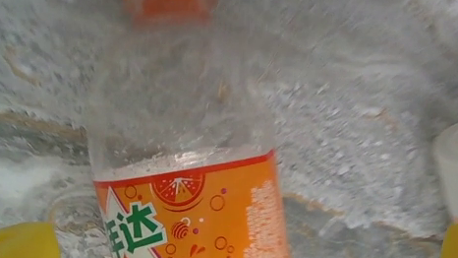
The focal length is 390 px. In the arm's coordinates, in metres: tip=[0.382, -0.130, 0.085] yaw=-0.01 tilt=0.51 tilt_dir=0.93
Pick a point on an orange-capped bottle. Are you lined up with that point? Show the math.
Orange-capped bottle: pixel (191, 228)
Going straight down, the gripper lands at: (233, 225)
Gap right in the picture ≈ -0.011 m
Gap up in the picture ≈ 0.000 m
Picture right, in the arm's axes = (cos(yaw), sin(yaw)) = (cos(-0.01), sin(-0.01)) = (1.000, -0.010)
Picture up, in the arm's axes = (-sin(yaw), cos(yaw)) = (0.010, 1.000)
Move = gap right × picture right + gap up × picture up = -0.011 × (1.000, -0.010) + 0.000 × (0.010, 1.000) = (-0.011, 0.000) m
Target = tip + move = (0.382, -0.130) + (-0.011, 0.000) = (0.371, -0.130) m
Length of the move = √((-0.011)² + 0.000²) = 0.011 m
Lined up (within 0.02 m)? 0.011 < 0.02, so yes
